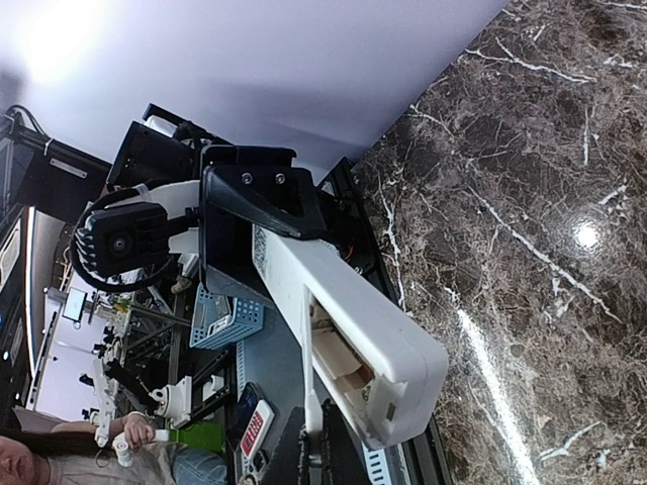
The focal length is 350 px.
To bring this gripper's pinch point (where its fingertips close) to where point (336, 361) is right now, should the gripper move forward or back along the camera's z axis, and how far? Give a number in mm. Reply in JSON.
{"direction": "forward", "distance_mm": 17}

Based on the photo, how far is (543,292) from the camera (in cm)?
32.0

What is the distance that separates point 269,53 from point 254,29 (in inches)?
2.13

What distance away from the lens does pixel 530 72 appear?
41.2 centimetres

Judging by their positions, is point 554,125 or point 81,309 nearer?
point 554,125

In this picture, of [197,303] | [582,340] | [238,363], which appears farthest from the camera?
[197,303]

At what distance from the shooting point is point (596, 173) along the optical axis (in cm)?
29.9

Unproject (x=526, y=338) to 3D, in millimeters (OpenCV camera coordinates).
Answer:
(231, 104, 319)

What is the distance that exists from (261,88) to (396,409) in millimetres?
650

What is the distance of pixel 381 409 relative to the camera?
0.277 ft

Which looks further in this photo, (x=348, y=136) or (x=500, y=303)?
(x=348, y=136)

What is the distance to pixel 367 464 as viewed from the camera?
0.41m

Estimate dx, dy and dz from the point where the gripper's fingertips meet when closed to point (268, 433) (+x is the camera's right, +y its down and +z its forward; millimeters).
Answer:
(-91, 325, 518)

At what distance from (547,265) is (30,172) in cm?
101.0

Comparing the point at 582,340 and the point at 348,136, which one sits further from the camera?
the point at 348,136

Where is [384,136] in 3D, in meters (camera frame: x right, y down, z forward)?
(0.142, -0.215, 0.668)

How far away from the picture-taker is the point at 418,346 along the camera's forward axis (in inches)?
3.29

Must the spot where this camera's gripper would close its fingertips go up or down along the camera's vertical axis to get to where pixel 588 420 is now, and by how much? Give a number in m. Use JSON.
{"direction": "down", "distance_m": 0.117}

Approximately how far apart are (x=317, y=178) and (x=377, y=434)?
740 mm

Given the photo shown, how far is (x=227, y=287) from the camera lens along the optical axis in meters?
0.20

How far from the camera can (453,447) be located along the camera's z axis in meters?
0.33

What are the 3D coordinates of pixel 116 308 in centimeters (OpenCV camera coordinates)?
(-188.3, 62.1, 290.4)

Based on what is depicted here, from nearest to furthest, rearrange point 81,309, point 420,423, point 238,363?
1. point 420,423
2. point 238,363
3. point 81,309

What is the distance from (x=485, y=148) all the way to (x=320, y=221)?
0.40 metres

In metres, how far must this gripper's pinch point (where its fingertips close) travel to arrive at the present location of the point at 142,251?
0.14

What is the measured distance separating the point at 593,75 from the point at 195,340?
1059 millimetres

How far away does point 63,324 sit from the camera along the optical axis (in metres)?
2.77
